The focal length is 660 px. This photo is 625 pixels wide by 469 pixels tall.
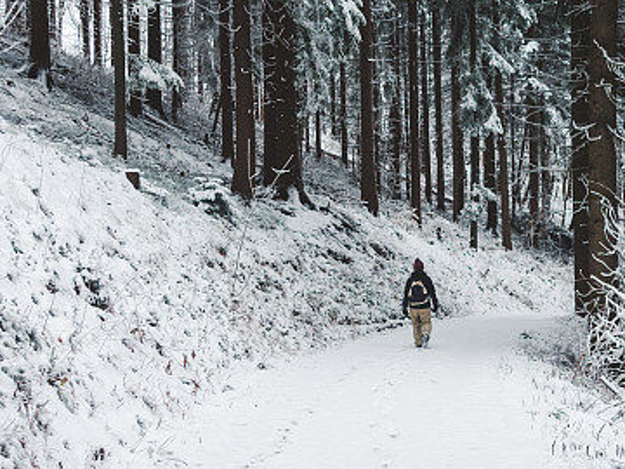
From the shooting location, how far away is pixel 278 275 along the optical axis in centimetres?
1415

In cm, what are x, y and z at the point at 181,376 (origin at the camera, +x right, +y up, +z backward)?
(-156, -175, -861)

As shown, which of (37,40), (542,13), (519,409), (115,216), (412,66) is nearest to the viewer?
(519,409)

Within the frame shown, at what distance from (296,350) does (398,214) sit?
43.5 feet

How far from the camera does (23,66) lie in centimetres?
2122

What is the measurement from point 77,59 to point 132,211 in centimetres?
1880

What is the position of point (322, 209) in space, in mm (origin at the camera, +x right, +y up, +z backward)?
(364, 731, -19265)

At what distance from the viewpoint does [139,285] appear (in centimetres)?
951

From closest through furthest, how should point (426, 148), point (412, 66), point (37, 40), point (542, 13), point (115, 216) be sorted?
point (115, 216) → point (542, 13) → point (37, 40) → point (412, 66) → point (426, 148)

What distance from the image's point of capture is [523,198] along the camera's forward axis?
37.5 m

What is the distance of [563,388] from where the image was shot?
8.87 m

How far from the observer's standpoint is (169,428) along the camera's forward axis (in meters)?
7.31

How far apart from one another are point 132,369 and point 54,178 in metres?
3.17

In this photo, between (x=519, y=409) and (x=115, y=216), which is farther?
(x=115, y=216)

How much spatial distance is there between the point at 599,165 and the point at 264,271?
697cm

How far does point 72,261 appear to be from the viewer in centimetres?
835

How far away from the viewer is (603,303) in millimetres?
10695

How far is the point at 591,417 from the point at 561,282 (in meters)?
24.2

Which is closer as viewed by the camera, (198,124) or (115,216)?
(115,216)

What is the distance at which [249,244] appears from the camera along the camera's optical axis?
555 inches

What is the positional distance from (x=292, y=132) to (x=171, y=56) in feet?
84.6

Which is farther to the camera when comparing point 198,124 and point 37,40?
point 198,124

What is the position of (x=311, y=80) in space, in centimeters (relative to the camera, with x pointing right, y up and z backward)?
(7, 531, -2302)
